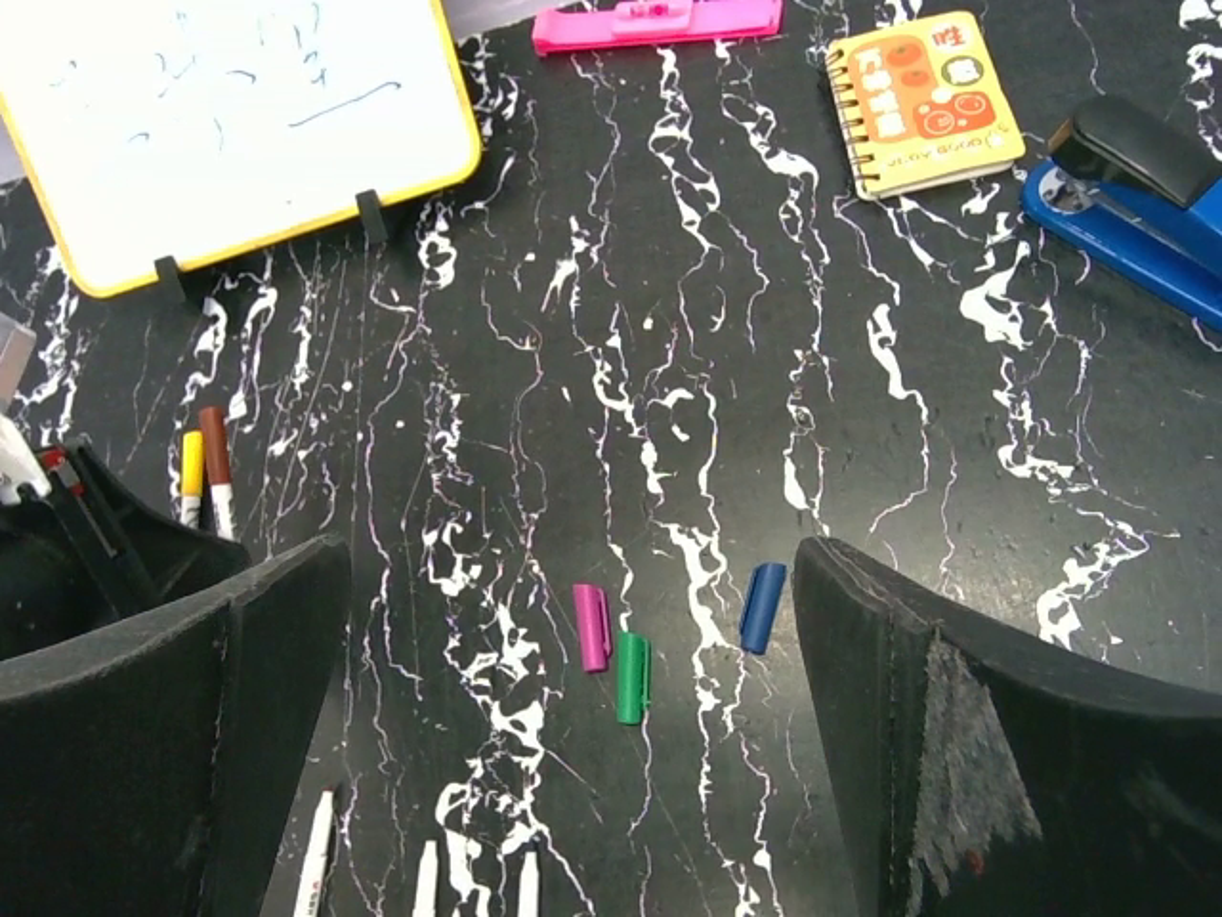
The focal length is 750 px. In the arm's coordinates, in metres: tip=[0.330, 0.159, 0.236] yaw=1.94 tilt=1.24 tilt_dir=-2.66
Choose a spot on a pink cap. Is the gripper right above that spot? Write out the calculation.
Pink cap: pixel (587, 597)
Going straight down, the gripper lands at: (732, 653)
Offset right in the picture: about -0.067 m
Offset up in the picture: about 0.028 m
Picture right, in the arm's axes = (cos(yaw), sin(yaw)) = (cos(1.94), sin(1.94)) = (-0.361, 0.933)
Picture up, in the arm's axes = (-sin(yaw), cos(yaw)) = (-0.933, -0.361)
Move = offset right * picture right + offset up * picture up = -0.067 * (-0.361, 0.933) + 0.028 * (-0.933, -0.361) = (-0.002, -0.073) m
New position = tip + move = (0.330, 0.159) + (-0.002, -0.073) = (0.328, 0.086) m
Distance to move = sqrt((-0.002)^2 + (-0.073)^2) = 0.073 m
Lined up (within 0.02 m)? 0.073 >= 0.02, so no
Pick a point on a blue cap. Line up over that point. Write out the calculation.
Blue cap: pixel (760, 602)
Going straight down, the gripper lands at: (732, 653)
Offset right in the picture: about 0.016 m
Offset up in the picture: about 0.021 m
Picture right, in the arm's axes = (cos(yaw), sin(yaw)) = (cos(1.94), sin(1.94)) = (-0.361, 0.933)
Picture up, in the arm's axes = (-sin(yaw), cos(yaw)) = (-0.933, -0.361)
Move = offset right * picture right + offset up * picture up = 0.016 * (-0.361, 0.933) + 0.021 * (-0.933, -0.361) = (-0.025, 0.007) m
New position = tip + move = (0.330, 0.159) + (-0.025, 0.007) = (0.305, 0.166) m
Distance to move = sqrt((-0.025)^2 + 0.007^2) = 0.026 m
Lined up already (within 0.02 m)? 0.026 >= 0.02, so no
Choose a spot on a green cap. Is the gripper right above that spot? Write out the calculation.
Green cap: pixel (634, 648)
Going straight down, the gripper lands at: (732, 653)
Offset right in the picture: about -0.044 m
Offset up in the picture: about 0.003 m
Picture right, in the arm's axes = (cos(yaw), sin(yaw)) = (cos(1.94), sin(1.94)) = (-0.361, 0.933)
Picture up, in the arm's axes = (-sin(yaw), cos(yaw)) = (-0.933, -0.361)
Move = offset right * picture right + offset up * picture up = -0.044 * (-0.361, 0.933) + 0.003 * (-0.933, -0.361) = (0.013, -0.042) m
New position = tip + move = (0.330, 0.159) + (0.013, -0.042) = (0.343, 0.117) m
Distance to move = sqrt(0.013^2 + (-0.042)^2) = 0.044 m
Lined up (within 0.02 m)? 0.044 >= 0.02, so no
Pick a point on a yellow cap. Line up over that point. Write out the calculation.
Yellow cap: pixel (193, 444)
Going straight down, the gripper lands at: (732, 653)
Offset right in the picture: about -0.324 m
Offset up in the picture: about 0.136 m
Picture right, in the arm's axes = (cos(yaw), sin(yaw)) = (cos(1.94), sin(1.94)) = (-0.361, 0.933)
Picture up, in the arm's axes = (-sin(yaw), cos(yaw)) = (-0.933, -0.361)
Move = offset right * picture right + offset up * picture up = -0.324 * (-0.361, 0.933) + 0.136 * (-0.933, -0.361) = (-0.010, -0.351) m
New position = tip + move = (0.330, 0.159) + (-0.010, -0.351) = (0.320, -0.192) m
Distance to move = sqrt((-0.010)^2 + (-0.351)^2) = 0.351 m
Lined up already (within 0.02 m)? 0.351 >= 0.02, so no
